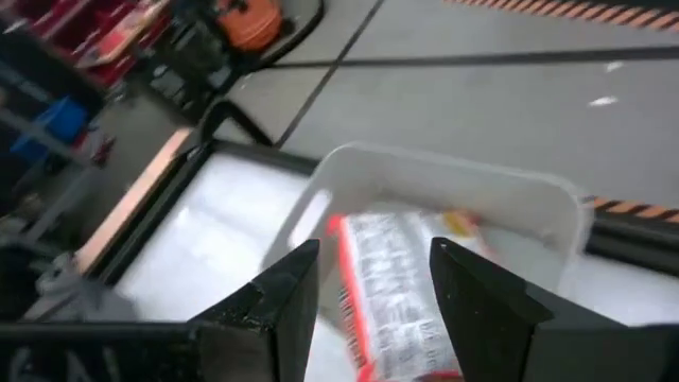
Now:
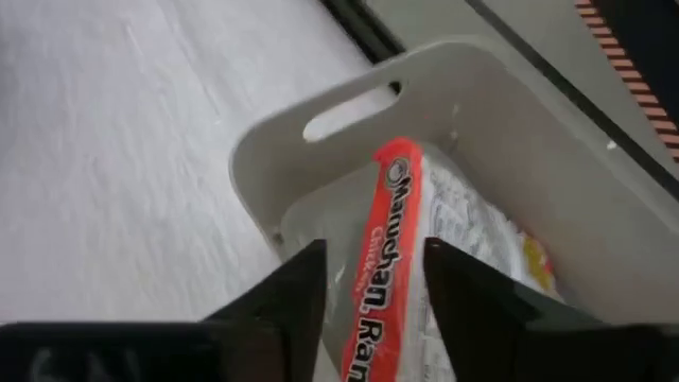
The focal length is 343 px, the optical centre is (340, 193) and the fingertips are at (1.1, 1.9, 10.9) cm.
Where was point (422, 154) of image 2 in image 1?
[346, 215]
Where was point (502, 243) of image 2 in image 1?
[414, 228]
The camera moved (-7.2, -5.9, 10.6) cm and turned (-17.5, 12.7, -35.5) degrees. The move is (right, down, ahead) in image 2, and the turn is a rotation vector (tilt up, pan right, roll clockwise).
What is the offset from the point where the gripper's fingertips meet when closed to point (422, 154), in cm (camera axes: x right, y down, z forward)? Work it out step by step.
Match in image 1: (346, 215)
Lens distortion: small
Without the rotation = (346, 215) rotated by (17.5, -12.7, 35.5) degrees = (291, 90)
Shift in x = 291 - 422 = -131 px
Pixels from centre = 291 - 340 = -49 px
Depth = (focal length * move right - pixels from centre * move ahead) / shift = (343 * (-7.2) - (-49) * 10.6) / (-131) = (-2469.6 - (-519.4)) / (-131) = -1950.2 / (-131) = 14.9 cm
Right of the camera = (x - centre x) * depth / focal length = (422 - 340) * 14.9 / 343 = 3.6 cm
Down from the camera = (y - centre y) * depth / focal length = (154 - 193) * 14.9 / 343 = -1.7 cm
Offset = (right, down, depth) - fingertips = (3.6, -1.7, 14.9) - (1.1, 1.9, 10.9) = (2.5, -3.6, 4.0) cm
Between the fingers? no
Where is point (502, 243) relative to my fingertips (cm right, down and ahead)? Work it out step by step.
Match in image 1: (414, 228)
Lens distortion: small
Without the rotation = (414, 228) rotated by (17.5, -12.7, 35.5) degrees = (339, 142)
Shift in x = 339 - 502 = -163 px
Pixels from centre = 339 - 340 = -1 px
Depth = (focal length * move right - pixels from centre * move ahead) / shift = (343 * (-7.2) - (-1) * 10.6) / (-163) = (-2469.6 - (-10.6)) / (-163) = -2459 / (-163) = 15.1 cm
Right of the camera = (x - centre x) * depth / focal length = (502 - 340) * 15.1 / 343 = 7.1 cm
Down from the camera = (y - centre y) * depth / focal length = (243 - 193) * 15.1 / 343 = 2.2 cm
Offset = (right, down, depth) - fingertips = (7.1, 2.2, 15.1) - (1.1, 1.9, 10.9) = (6.0, 0.3, 4.2) cm
Between the fingers? no
